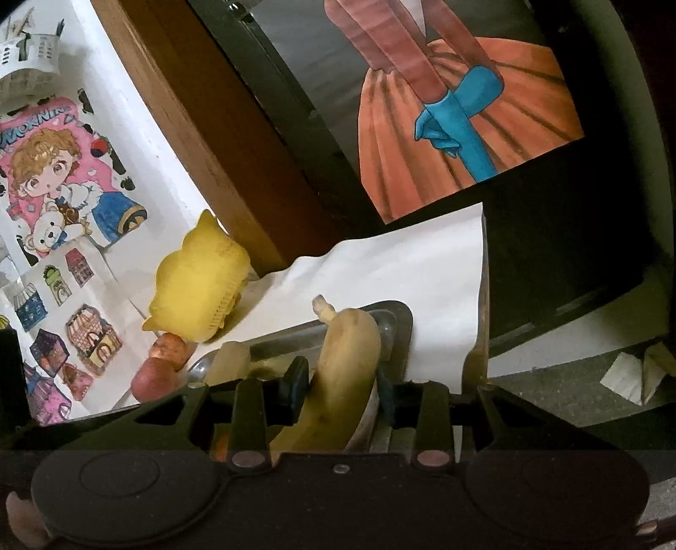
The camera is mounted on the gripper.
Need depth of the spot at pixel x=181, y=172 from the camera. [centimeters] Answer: Around 53.9 centimeters.
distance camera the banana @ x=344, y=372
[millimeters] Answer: I'd say 126 millimeters.
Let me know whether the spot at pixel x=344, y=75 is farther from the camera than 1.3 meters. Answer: no
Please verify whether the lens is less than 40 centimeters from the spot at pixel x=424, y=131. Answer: no
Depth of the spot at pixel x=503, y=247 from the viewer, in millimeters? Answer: Around 734 millimeters.
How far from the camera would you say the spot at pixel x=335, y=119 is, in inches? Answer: Looks like 24.7 inches.
